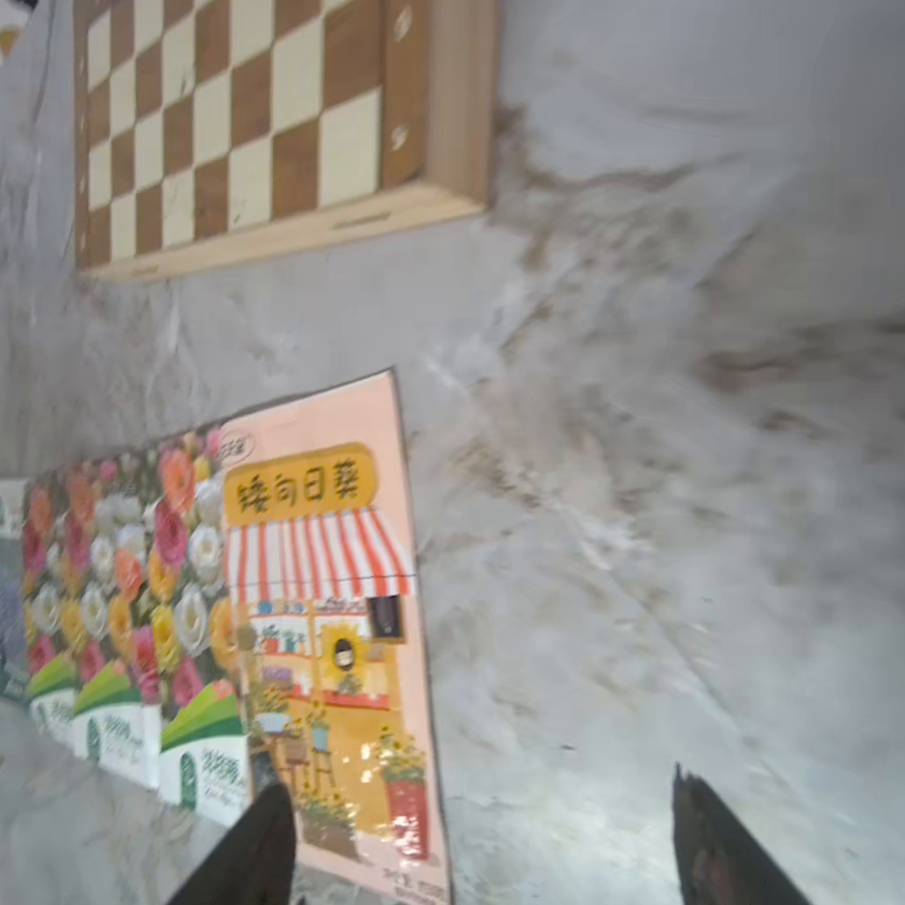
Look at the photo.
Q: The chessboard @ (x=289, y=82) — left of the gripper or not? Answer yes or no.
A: Yes
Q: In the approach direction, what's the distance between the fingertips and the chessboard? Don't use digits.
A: Fifteen centimetres
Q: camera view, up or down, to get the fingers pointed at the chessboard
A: Up
